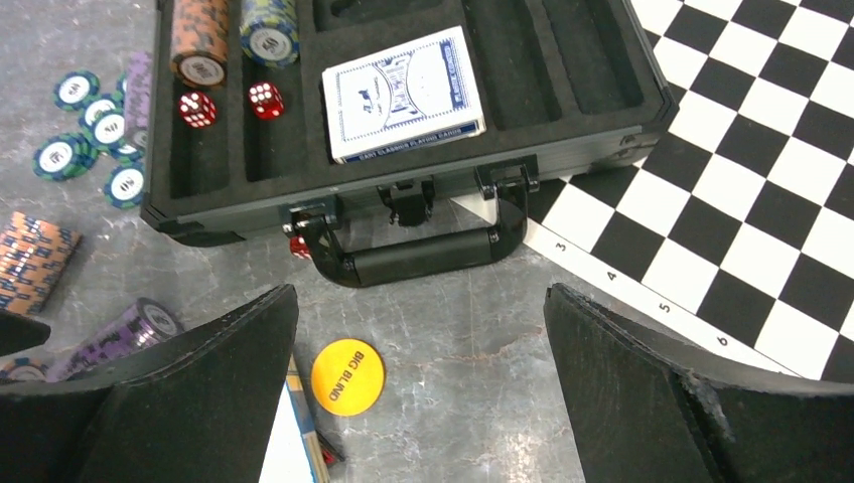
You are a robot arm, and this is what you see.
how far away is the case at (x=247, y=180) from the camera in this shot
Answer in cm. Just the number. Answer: 26.8
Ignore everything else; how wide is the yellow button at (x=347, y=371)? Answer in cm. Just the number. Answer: 4.8
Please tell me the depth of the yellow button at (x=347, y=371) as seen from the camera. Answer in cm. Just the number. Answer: 28.1
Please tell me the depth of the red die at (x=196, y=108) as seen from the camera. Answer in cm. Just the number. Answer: 29.8
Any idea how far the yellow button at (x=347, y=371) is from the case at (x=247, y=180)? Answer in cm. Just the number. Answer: 13.6
